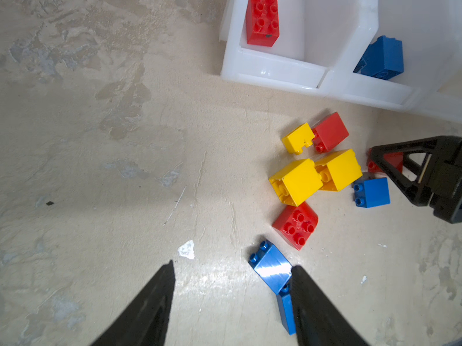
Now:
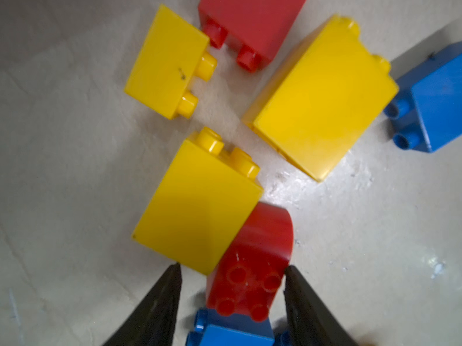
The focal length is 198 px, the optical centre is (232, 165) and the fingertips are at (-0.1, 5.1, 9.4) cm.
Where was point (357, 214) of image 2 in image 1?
[337, 228]
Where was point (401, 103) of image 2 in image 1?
[360, 186]
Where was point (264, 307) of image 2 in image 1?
[304, 239]
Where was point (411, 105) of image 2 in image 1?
[363, 187]
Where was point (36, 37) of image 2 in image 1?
[259, 106]
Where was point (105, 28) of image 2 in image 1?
[280, 116]
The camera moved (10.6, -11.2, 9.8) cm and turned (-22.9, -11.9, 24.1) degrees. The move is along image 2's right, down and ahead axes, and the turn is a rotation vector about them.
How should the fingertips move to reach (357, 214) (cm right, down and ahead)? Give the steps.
Same point in image 1: (337, 228)
Lens distortion: small
Without the rotation = (337, 228) rotated by (22.9, 11.9, -24.1) degrees = (399, 87)
Disparity in y = 87 − 214 = -127 px
Pixels from centre = 87 − 165 = -78 px
Depth = (focal length × move down − pixels from centre × move ahead) ÷ disparity = (198 × (-11.2) − (-78) × 9.8) ÷ (-127) = (-2217.6 − (-764.4)) ÷ (-127) = -1453.2 ÷ (-127) = 11.4 cm
Right of the camera = (x − centre x) × depth ÷ focal length = (357 − 232) × 11.4 ÷ 198 = 7.2 cm
Down from the camera = (y − centre y) × depth ÷ focal length = (214 − 165) × 11.4 ÷ 198 = 2.8 cm
From the fingertips = (right, down, depth) − fingertips = (7.2, 2.8, 11.4) − (-0.1, 5.1, 9.4) = (7.3, -2.3, 2.0) cm
Would the fingertips close on that exact spot? no
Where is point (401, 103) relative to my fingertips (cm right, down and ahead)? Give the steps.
Same point in image 1: (360, 186)
Lens distortion: small, but non-square pixels can throw off triangulation
Estimated depth ≈ 8.5 cm
Right of the camera ≈ 7.3 cm
Down from the camera ≈ -2.5 cm
From the fingertips = (right, down, depth) − fingertips = (7.3, -2.5, 8.5) − (-0.1, 5.1, 9.4) = (7.4, -7.6, -0.9) cm
Would the fingertips close on that exact spot? no
